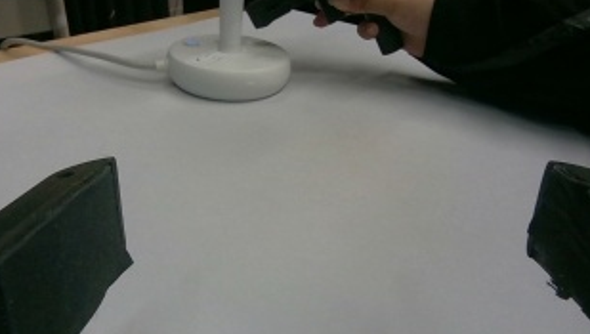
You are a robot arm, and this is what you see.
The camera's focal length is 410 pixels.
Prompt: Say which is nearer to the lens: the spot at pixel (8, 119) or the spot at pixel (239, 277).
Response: The spot at pixel (239, 277)

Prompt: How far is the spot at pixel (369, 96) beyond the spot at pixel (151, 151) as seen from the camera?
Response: Roughly 0.127 meters

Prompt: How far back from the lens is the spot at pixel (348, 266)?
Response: Roughly 0.214 meters

